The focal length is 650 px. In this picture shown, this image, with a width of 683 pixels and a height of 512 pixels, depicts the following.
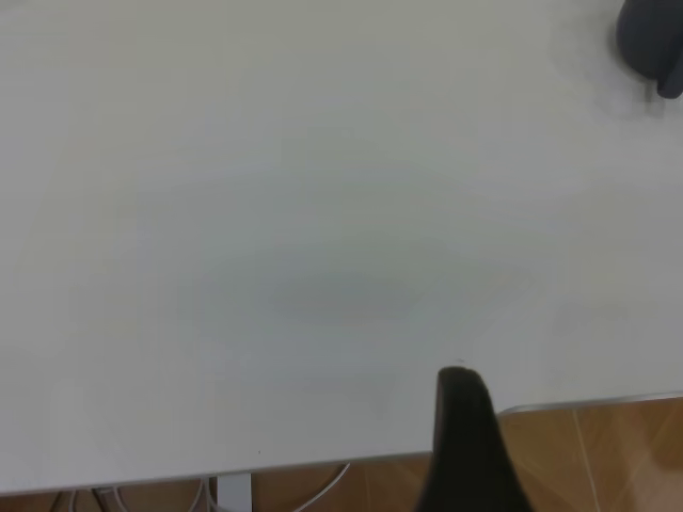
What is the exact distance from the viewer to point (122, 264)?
51.9 cm

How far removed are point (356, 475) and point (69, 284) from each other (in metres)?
0.863

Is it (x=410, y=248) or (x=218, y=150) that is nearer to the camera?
(x=410, y=248)

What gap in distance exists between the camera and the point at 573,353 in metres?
0.485

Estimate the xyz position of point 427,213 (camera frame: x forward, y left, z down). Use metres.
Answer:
(0.535, -0.064, -0.041)

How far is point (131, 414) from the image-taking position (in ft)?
1.543

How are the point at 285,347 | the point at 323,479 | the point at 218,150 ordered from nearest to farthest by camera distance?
1. the point at 285,347
2. the point at 218,150
3. the point at 323,479

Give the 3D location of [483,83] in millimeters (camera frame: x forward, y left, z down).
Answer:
(589, -121, -162)

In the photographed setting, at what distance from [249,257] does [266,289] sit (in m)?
0.032

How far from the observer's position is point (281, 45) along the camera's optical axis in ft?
2.003

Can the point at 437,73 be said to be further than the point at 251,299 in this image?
Yes

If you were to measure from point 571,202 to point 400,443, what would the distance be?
0.795ft

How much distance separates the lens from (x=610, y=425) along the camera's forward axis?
52.40 inches

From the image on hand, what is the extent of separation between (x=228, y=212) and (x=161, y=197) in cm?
5.8

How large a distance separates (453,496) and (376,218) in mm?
455

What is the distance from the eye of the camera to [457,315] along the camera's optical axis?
1.634 feet

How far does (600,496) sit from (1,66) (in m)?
1.229

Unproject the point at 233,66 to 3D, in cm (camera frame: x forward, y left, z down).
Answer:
(60.0, 10.6, -18.0)

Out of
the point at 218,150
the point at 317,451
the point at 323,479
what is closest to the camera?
the point at 317,451

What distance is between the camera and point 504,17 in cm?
62.0

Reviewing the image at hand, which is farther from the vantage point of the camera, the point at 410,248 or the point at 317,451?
the point at 410,248

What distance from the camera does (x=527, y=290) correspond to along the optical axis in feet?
1.660

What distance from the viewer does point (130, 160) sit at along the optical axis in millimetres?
559
